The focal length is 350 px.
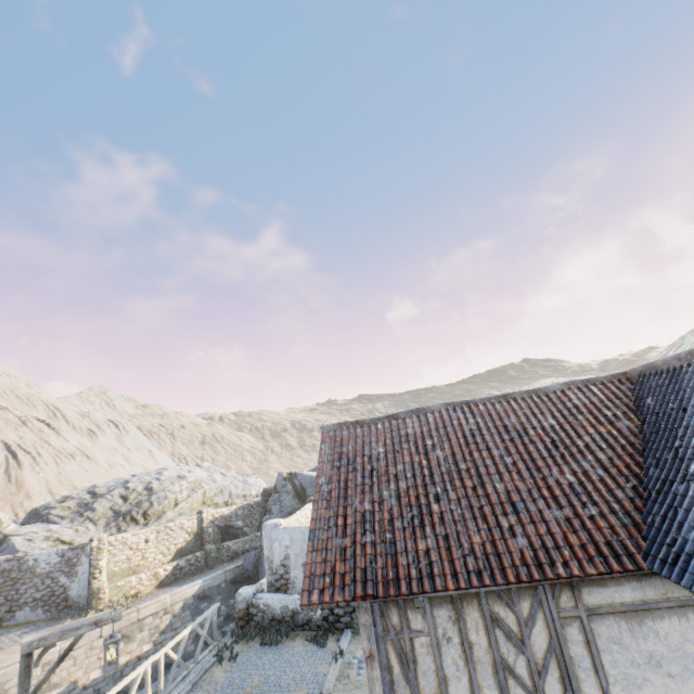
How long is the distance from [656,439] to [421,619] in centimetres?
528

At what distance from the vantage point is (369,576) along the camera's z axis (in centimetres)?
591

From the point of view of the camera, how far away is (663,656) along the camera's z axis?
4.93m

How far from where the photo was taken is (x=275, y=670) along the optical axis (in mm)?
9375

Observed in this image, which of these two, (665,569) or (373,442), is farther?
(373,442)

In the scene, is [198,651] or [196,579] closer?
[198,651]

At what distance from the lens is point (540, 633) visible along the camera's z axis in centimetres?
525

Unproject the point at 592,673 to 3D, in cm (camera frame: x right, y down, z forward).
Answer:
(355, 473, 502)

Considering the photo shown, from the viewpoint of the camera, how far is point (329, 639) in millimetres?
10531

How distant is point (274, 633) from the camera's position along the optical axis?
36.9 ft

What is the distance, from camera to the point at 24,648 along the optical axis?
612 centimetres

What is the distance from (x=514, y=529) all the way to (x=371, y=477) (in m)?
2.95

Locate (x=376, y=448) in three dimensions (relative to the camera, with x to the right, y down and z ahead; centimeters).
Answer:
(73, 248, 849)

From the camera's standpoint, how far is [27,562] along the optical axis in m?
17.5

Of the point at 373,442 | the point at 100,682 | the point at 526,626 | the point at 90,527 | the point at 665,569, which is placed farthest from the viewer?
the point at 90,527

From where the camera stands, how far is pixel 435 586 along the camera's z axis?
5543 mm

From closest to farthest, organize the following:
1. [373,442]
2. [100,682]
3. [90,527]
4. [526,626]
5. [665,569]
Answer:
[665,569] < [526,626] < [373,442] < [100,682] < [90,527]

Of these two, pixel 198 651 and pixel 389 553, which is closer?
pixel 389 553

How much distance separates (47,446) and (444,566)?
223 feet

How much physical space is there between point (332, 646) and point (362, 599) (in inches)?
250

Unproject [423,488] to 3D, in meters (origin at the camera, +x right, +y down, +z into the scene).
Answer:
(1.58, 2.93, 7.18)

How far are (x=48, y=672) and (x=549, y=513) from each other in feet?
30.8

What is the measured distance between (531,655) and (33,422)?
250 feet
